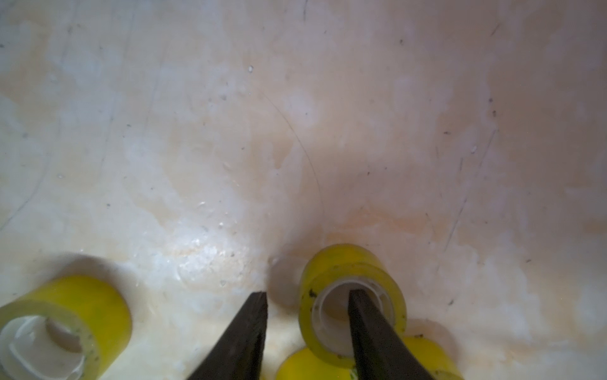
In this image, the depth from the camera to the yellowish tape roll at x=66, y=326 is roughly 3 in.
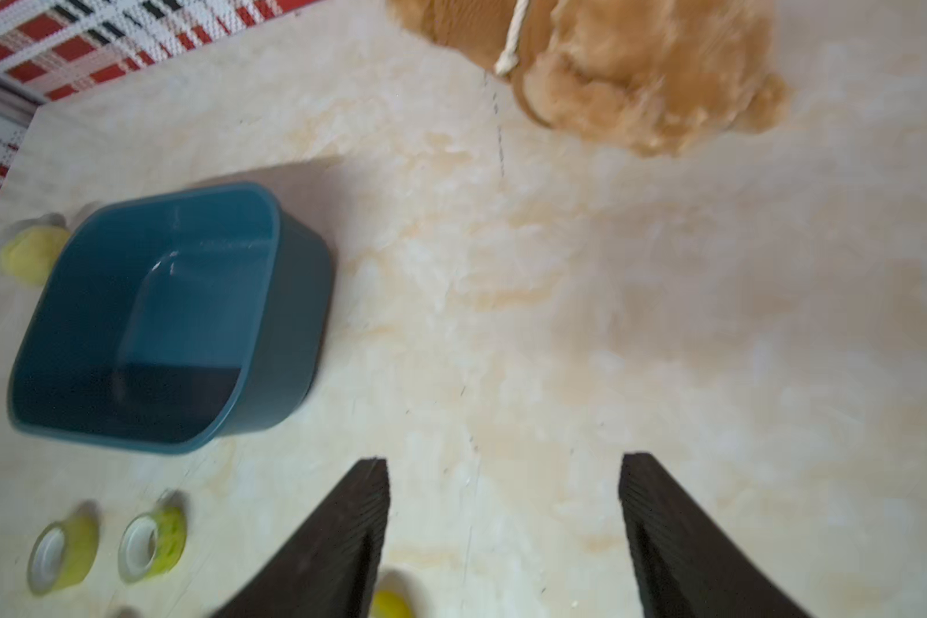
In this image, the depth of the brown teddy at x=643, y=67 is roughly 7 in.
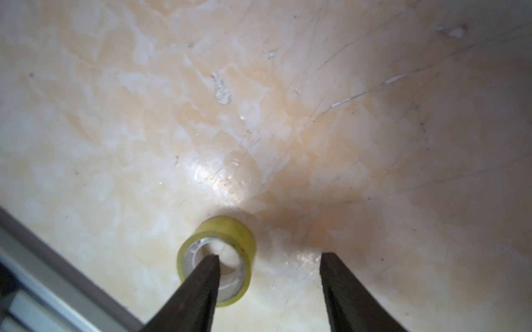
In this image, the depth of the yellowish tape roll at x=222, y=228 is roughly 4 in.
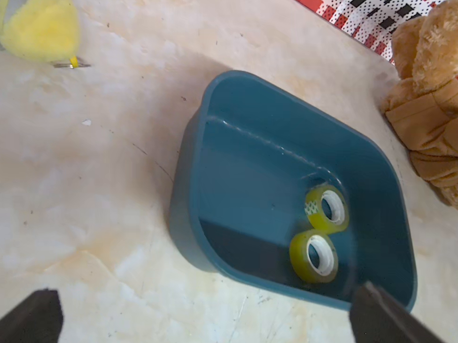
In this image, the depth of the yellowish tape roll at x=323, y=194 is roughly 14 in.
